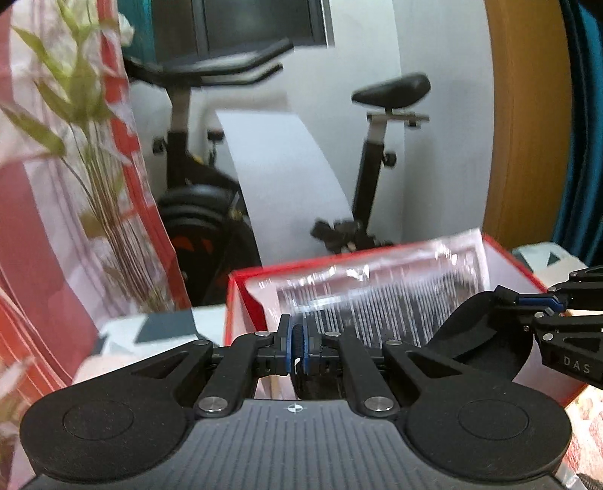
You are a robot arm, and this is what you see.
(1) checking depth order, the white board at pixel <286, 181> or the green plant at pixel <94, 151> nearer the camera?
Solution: the green plant
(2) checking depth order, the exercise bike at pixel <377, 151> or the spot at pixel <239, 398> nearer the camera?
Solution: the spot at pixel <239, 398>
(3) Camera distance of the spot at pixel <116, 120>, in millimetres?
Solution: about 477 mm
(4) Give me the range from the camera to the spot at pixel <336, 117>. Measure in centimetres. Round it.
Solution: about 97 cm
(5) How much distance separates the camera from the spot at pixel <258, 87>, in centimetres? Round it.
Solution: about 89 cm
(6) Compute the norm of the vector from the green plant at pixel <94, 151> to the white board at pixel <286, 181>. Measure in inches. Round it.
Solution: about 21 in
